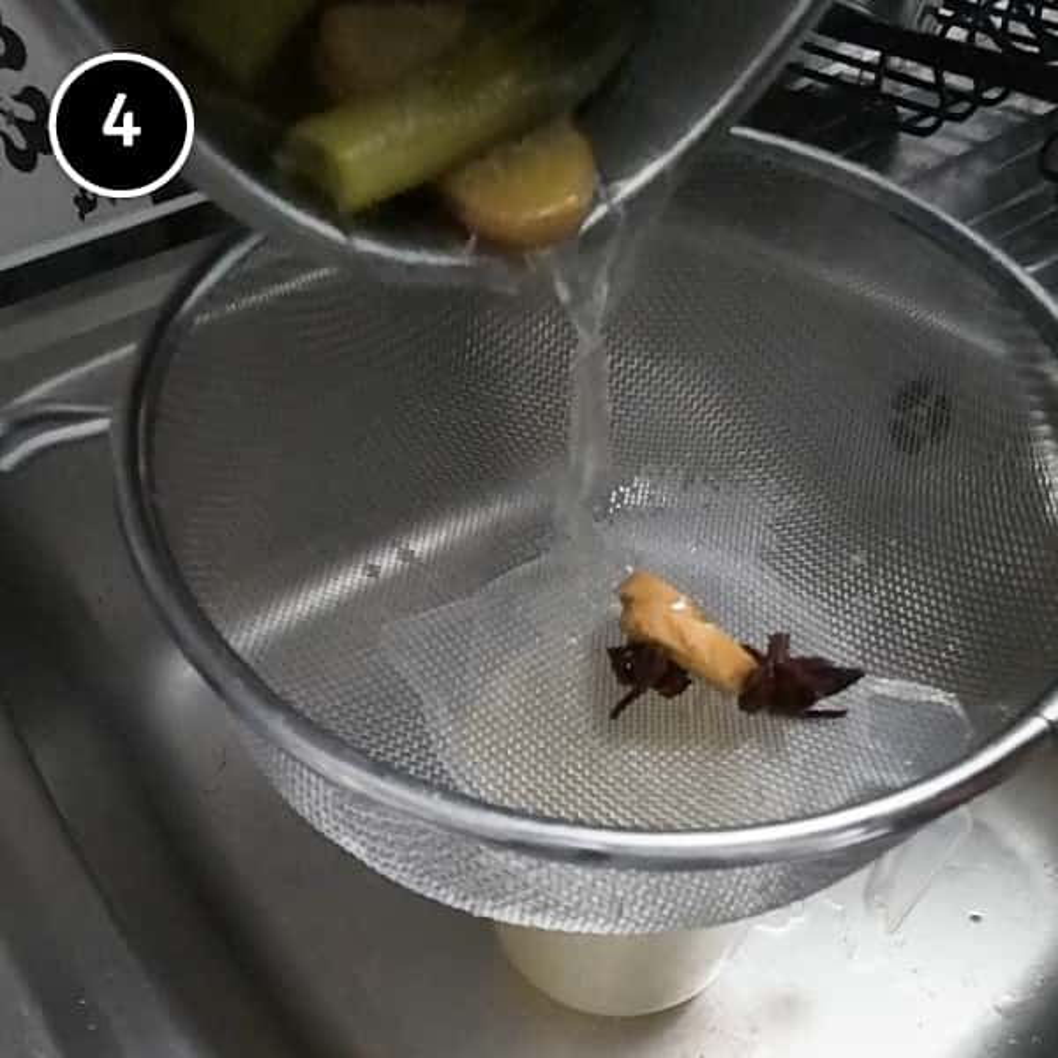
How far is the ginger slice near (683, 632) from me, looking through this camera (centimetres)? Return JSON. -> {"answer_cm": 46.3}
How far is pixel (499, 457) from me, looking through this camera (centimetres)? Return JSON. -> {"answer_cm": 52.2}
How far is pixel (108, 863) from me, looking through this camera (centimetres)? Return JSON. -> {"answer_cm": 44.9}
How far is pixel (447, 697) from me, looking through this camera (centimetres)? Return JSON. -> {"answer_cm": 48.3}
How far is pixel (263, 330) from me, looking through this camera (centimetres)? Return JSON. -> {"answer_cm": 48.0}
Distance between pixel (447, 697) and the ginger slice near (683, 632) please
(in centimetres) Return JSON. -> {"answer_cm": 5.4}
